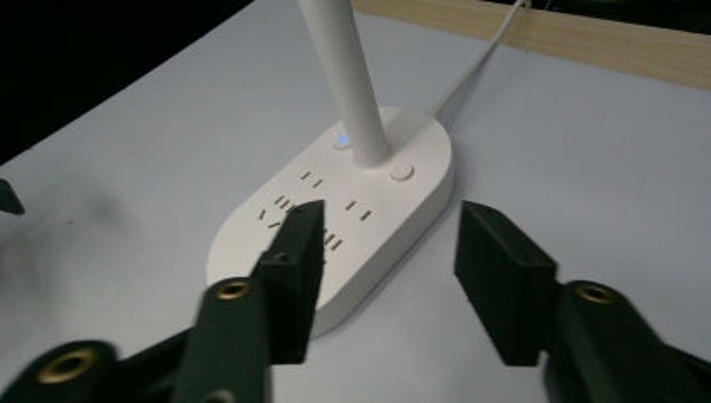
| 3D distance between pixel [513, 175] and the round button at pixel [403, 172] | 3.0 in |
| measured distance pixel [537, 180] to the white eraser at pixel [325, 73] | not in view |
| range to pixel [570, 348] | 2.4 in |
